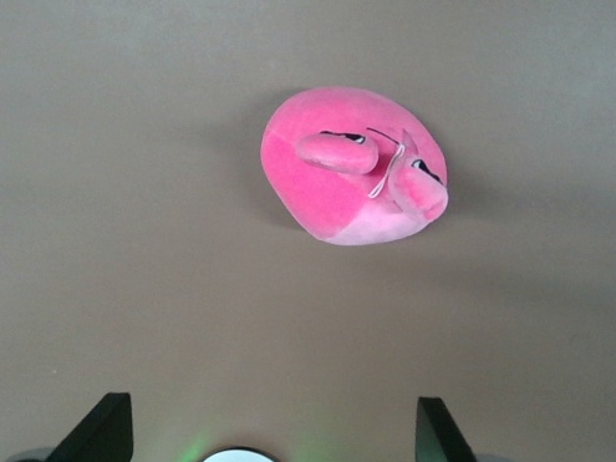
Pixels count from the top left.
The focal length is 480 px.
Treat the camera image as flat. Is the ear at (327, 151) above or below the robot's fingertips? above
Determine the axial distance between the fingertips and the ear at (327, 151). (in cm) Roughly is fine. 20 cm
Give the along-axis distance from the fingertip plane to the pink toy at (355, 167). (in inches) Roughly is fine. 8 in
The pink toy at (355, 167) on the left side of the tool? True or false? false
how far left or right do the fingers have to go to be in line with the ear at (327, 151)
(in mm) right 27 mm
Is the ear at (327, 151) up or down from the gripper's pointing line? up
